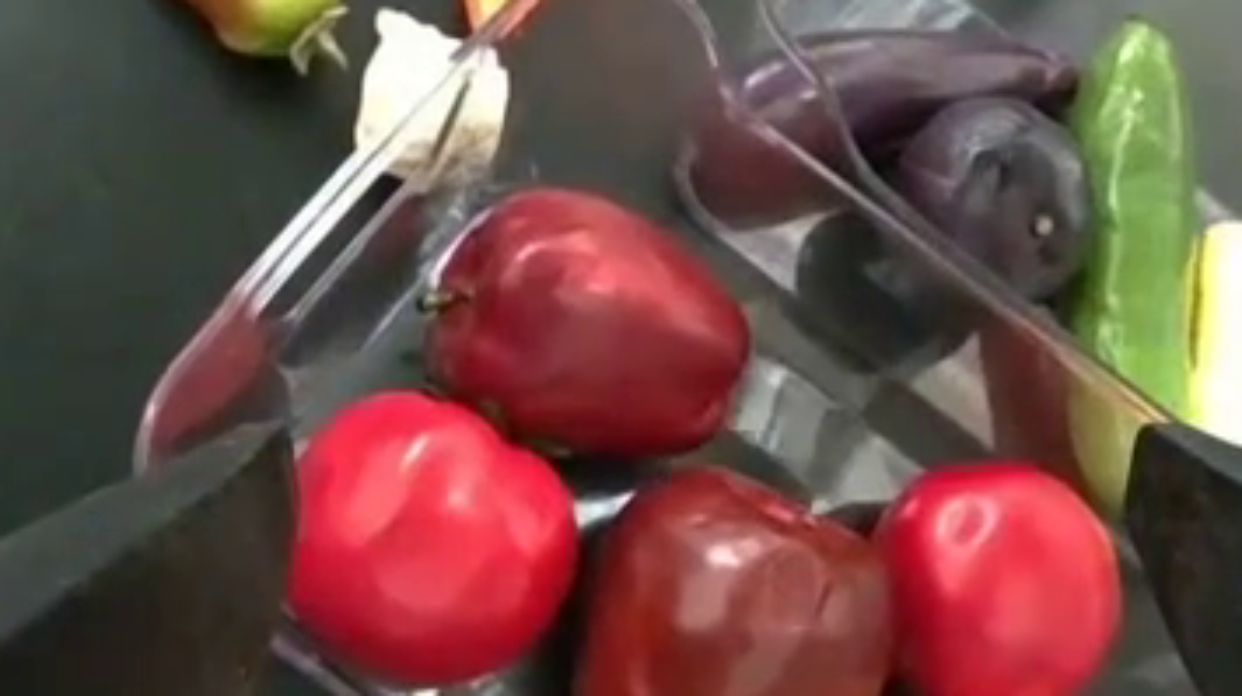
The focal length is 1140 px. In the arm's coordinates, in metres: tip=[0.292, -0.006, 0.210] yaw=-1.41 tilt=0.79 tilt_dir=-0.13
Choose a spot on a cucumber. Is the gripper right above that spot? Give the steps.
Cucumber: at (1131, 204)
Going straight down, the gripper lands at: (476, 643)
Gap right in the image ≈ 0.205 m
Gap up in the image ≈ 0.140 m
Image right, in the arm's axes = (cos(yaw), sin(yaw)) = (cos(-1.41), sin(-1.41)) = (0.160, -0.987)
Image up, in the arm's axes = (-sin(yaw), cos(yaw)) = (0.987, 0.160)
Move = gap right × image right + gap up × image up = 0.205 × (0.160, -0.987) + 0.140 × (0.987, 0.160) = (0.171, -0.180) m
New position = tip + move = (0.292, -0.006) + (0.171, -0.180) = (0.463, -0.186) m
Length of the move = √(0.171² + (-0.180)²) = 0.248 m
Lined up (within 0.02 m)? 0.248 ≥ 0.02, so no
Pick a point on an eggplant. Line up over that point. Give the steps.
Eggplant: at (984, 190)
Going straight down, the gripper lands at: (476, 643)
Gap right in the image ≈ 0.141 m
Gap up in the image ≈ 0.129 m
Image right, in the arm's axes = (cos(yaw), sin(yaw)) = (cos(-1.41), sin(-1.41)) = (0.160, -0.987)
Image up, in the arm's axes = (-sin(yaw), cos(yaw)) = (0.987, 0.160)
Move = gap right × image right + gap up × image up = 0.141 × (0.160, -0.987) + 0.129 × (0.987, 0.160) = (0.150, -0.119) m
New position = tip + move = (0.292, -0.006) + (0.150, -0.119) = (0.442, -0.125) m
Length of the move = √(0.150² + (-0.119)²) = 0.191 m
Lined up before moving (within 0.02 m)? 0.191 ≥ 0.02, so no
